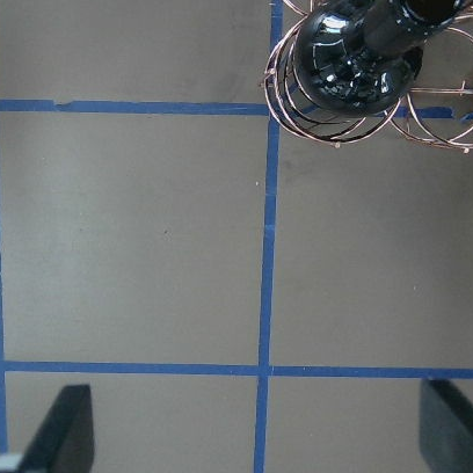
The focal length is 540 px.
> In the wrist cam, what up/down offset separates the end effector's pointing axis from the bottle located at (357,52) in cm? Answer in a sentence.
The vertical component of the bottle located at (357,52)'s offset from the gripper axis, in the wrist image, is 12.0 centimetres up.
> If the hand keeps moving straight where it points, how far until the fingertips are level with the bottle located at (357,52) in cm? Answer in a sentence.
The along-axis distance from the fingertips to the bottle located at (357,52) works out to 12.5 centimetres.
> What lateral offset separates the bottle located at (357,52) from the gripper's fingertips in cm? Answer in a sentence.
The left/right gap between the gripper fingers and the bottle located at (357,52) measures 6.2 centimetres right.
